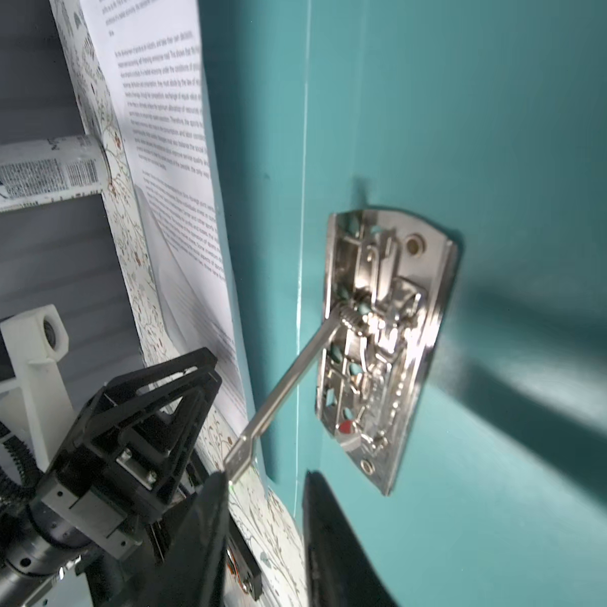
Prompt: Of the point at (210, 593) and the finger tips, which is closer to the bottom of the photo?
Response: The point at (210, 593).

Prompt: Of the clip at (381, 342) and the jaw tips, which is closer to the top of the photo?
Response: The clip at (381, 342).

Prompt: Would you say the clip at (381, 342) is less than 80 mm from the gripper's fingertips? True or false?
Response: True.

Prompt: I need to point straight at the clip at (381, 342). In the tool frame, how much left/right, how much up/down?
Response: 37 mm right, 28 mm up.

